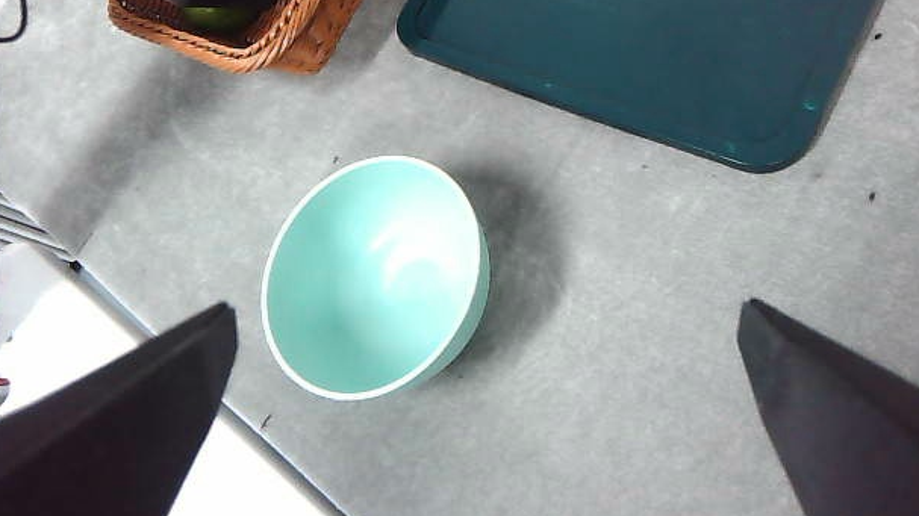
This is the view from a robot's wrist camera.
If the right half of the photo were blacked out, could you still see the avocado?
yes
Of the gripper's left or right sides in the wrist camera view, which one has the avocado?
left
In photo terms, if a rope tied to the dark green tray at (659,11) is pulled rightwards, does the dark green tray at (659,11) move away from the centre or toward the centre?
away from the centre
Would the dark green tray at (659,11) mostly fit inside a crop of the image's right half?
yes
